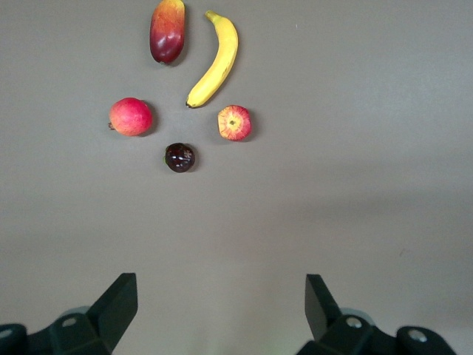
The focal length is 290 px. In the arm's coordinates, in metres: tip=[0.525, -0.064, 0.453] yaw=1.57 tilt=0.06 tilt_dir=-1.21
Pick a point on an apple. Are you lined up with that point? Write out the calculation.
Apple: at (234, 123)
Where the gripper would land: (245, 186)
Offset right in the picture ≈ -0.017 m
Offset up in the picture ≈ 0.129 m
Picture right, in the arm's axes = (cos(yaw), sin(yaw)) = (cos(1.57), sin(1.57)) = (0.001, 1.000)
Picture up, in the arm's axes = (-sin(yaw), cos(yaw)) = (-1.000, 0.001)
Move = offset right × picture right + offset up × picture up = -0.017 × (0.001, 1.000) + 0.129 × (-1.000, 0.001) = (-0.129, -0.017) m
Goal = tip + move = (0.525, -0.064) + (-0.129, -0.017) = (0.396, -0.081) m
Distance to move = √((-0.129)² + (-0.017)²) = 0.130 m
Lined up (within 0.02 m)? 0.130 ≥ 0.02, so no
